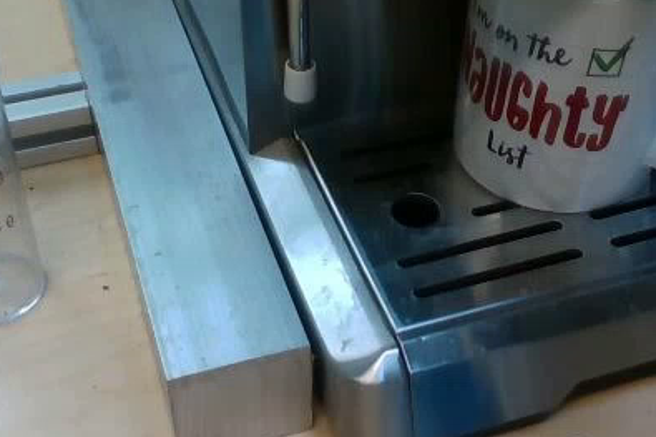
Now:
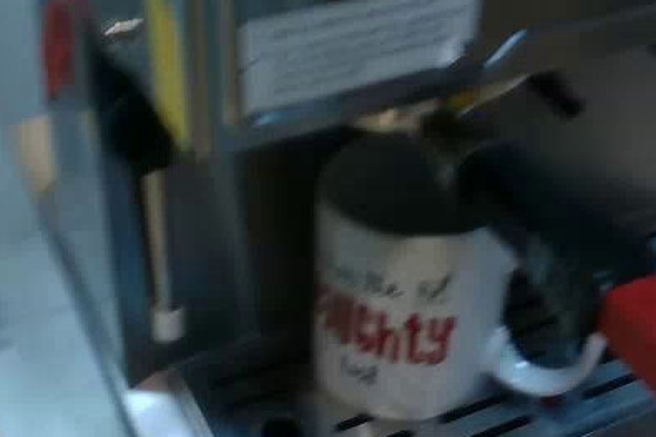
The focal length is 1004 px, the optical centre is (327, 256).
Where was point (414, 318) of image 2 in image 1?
[578, 93]
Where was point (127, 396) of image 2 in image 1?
[249, 160]
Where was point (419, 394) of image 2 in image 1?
[572, 184]
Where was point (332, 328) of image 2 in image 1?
[482, 100]
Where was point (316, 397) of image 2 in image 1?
[453, 179]
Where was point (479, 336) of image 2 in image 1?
[650, 123]
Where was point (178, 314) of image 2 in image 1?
[310, 74]
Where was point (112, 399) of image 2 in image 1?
[233, 162]
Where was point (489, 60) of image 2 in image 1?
out of view
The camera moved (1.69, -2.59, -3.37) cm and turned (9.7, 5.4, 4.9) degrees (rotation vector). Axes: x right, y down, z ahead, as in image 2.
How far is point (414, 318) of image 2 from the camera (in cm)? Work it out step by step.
In image 1: (578, 93)
Lens distortion: small
With the camera's turn undone = (578, 93) rotated by (-9.7, -5.4, -4.9) degrees = (469, 250)
Disparity in y = 250 - 318 = -68 px
Pixels from centre = 250 - 256 = -6 px
Depth = (focal length * move down - pixels from centre * move ahead) / disparity = (1004 * (-2.59) - (-6) * (-3.37)) / (-68) = (-2600.36 - 20.22) / (-68) = -2620.58 / (-68) = 38.5 cm
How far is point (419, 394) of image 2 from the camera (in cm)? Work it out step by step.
In image 1: (572, 184)
Lens distortion: small
With the camera's turn undone = (572, 184) rotated by (-9.7, -5.4, -4.9) degrees = (474, 338)
Disparity in y = 338 - 394 = -56 px
Pixels from centre = 338 - 256 = 82 px
Depth = (focal length * move down - pixels from centre * move ahead) / disparity = (1004 * (-2.59) - 82 * (-3.37)) / (-56) = (-2600.36 - (-276.34)) / (-56) = -2324.02 / (-56) = 41.5 cm
